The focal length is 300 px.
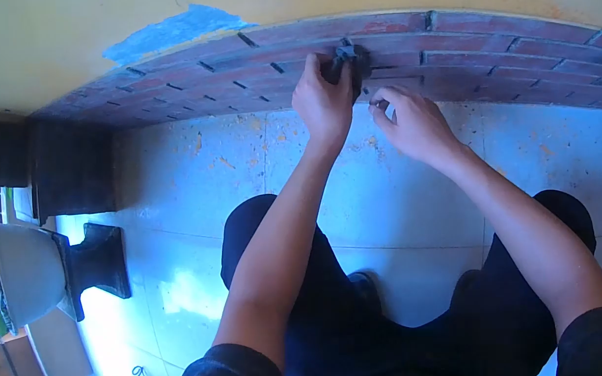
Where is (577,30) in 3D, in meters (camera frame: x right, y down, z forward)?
(0.352, -0.209, 0.229)

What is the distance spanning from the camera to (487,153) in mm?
654

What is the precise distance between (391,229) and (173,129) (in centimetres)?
78.1

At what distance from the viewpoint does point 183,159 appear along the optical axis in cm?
96.5

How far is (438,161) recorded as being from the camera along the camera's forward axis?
0.36 meters

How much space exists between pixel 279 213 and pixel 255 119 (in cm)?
55.0

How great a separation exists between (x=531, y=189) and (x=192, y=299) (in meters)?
1.12

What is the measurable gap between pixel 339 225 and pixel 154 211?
2.239 feet

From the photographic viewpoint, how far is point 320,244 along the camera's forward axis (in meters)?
0.51

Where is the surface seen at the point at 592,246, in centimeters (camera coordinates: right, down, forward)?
(44.7, 10.4, 30.2)

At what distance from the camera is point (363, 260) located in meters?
0.77

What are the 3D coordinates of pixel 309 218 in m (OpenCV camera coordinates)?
(0.011, 0.040, 0.403)

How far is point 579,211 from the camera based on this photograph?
312 millimetres

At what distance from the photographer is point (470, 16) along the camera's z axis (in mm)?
278

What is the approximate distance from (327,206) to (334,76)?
452 millimetres

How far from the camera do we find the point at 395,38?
0.38 meters

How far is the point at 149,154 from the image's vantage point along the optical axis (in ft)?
3.32
